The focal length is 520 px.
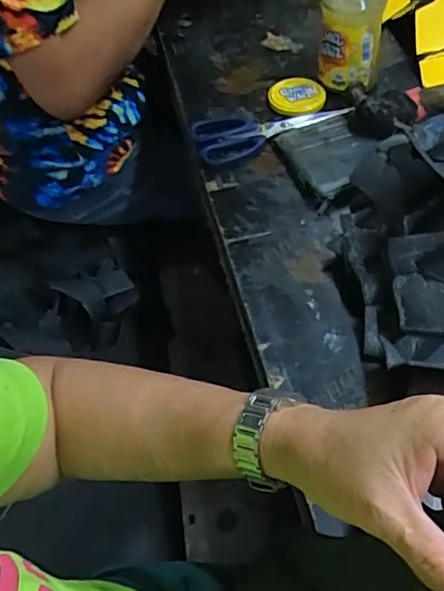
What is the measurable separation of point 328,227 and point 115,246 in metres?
0.456

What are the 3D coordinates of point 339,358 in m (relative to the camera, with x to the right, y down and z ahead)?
(0.105, 0.056, 0.443)

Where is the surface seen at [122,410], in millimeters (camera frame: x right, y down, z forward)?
(-60, 73, 335)

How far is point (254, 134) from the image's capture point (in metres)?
0.650

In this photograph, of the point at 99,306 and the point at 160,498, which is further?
the point at 99,306

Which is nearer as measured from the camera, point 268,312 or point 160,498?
point 268,312

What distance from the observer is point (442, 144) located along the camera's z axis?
43.8 cm

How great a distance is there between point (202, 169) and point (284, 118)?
12.8 cm

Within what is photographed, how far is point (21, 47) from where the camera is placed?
0.631 metres

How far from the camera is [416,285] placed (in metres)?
0.417

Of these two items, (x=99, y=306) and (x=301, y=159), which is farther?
(x=99, y=306)

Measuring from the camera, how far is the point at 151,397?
33.3 centimetres

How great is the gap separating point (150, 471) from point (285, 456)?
11.3cm

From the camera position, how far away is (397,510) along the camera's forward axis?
20.7 centimetres

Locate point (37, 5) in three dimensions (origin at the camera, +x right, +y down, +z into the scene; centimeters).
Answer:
(-18.5, -30.0, 62.0)

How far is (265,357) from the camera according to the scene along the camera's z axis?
457 millimetres

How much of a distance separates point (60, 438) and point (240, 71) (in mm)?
589

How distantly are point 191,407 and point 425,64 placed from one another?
0.589m

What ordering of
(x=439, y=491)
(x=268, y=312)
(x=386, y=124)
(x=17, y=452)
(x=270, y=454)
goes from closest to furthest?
1. (x=439, y=491)
2. (x=270, y=454)
3. (x=17, y=452)
4. (x=268, y=312)
5. (x=386, y=124)

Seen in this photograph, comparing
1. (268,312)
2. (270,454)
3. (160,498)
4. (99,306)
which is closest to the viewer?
(270,454)

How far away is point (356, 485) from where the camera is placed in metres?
0.219

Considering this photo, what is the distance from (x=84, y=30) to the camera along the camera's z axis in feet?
2.095
